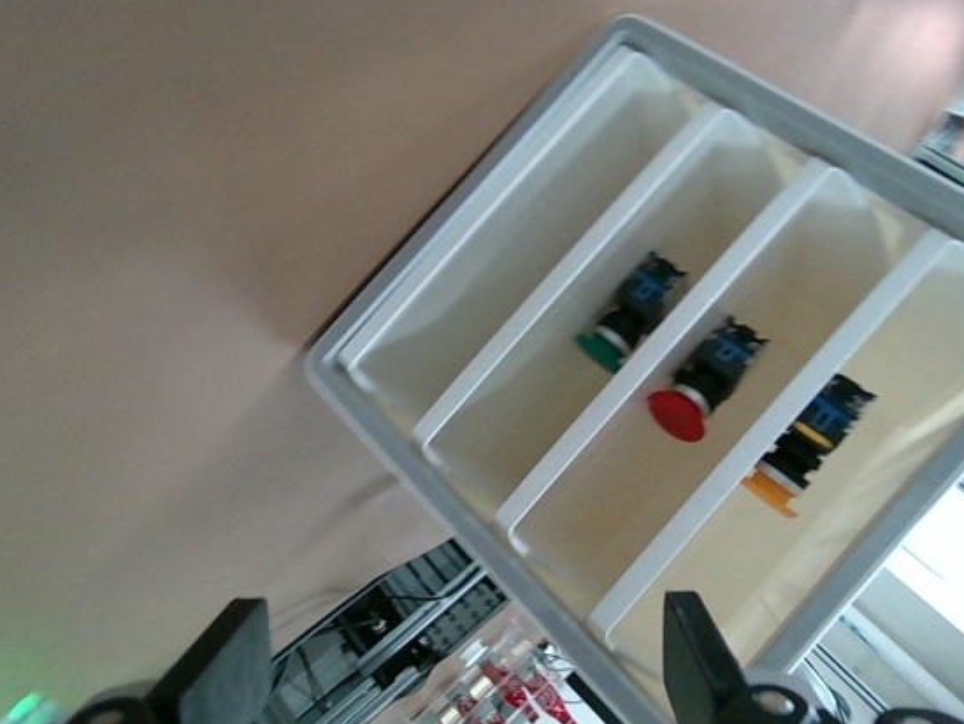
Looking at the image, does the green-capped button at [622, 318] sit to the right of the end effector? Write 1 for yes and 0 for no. 1
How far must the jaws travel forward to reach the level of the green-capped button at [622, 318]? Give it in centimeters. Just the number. 27.4
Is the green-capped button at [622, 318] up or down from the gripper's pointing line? up
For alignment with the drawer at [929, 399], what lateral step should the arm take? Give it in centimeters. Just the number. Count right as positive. 28.5
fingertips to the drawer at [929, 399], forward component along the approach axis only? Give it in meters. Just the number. 0.285
